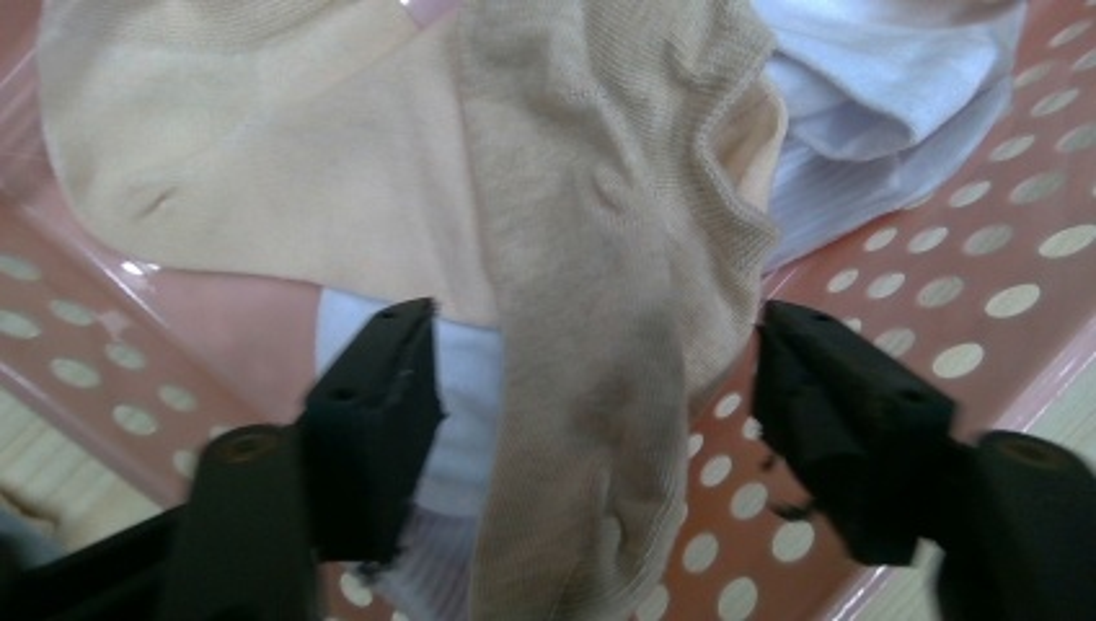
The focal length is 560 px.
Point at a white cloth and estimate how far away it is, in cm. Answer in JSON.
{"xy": [887, 71], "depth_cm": 12.7}
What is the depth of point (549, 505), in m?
0.100
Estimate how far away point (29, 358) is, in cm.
11.0
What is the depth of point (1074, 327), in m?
0.091
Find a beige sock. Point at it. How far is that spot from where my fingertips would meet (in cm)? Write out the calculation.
Where the fingertips would meet: pixel (595, 348), depth ≈ 11.4 cm
Beige sock: pixel (252, 117), depth ≈ 14.4 cm
Ahead = object depth − fingertip depth = 14.4 − 11.4 = 3.0 cm
Right of the fingertips ≈ -8.6 cm
Down from the fingertips ≈ -5.7 cm
Straight-line distance = √(ahead² + right² + down²) = √(3.0² + (-8.6)² + (-5.7)²) = 10.7 cm
